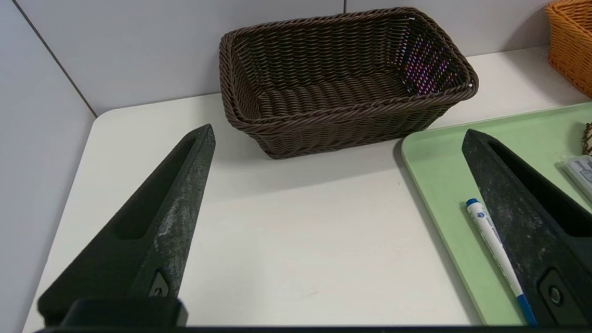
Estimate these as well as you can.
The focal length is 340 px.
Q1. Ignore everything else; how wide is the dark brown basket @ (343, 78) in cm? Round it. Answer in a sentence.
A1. That'd be about 19 cm.

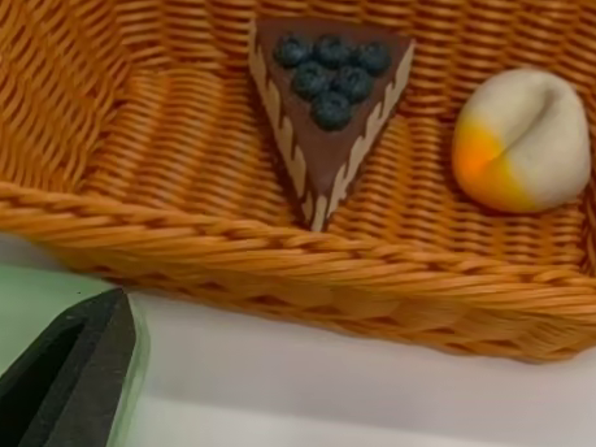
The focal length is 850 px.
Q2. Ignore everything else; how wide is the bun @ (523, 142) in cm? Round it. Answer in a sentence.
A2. That'd be about 6 cm.

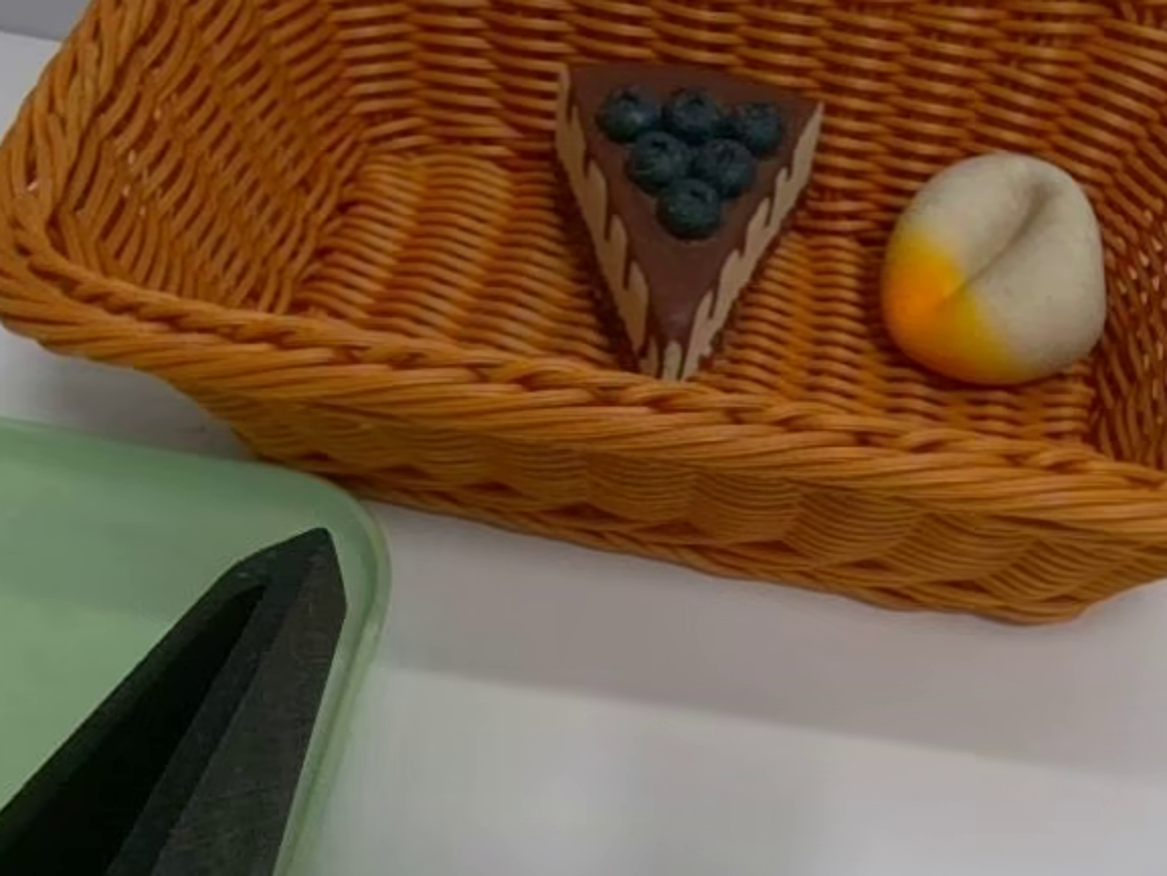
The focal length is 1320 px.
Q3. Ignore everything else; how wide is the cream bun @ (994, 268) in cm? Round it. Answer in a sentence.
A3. That'd be about 6 cm.

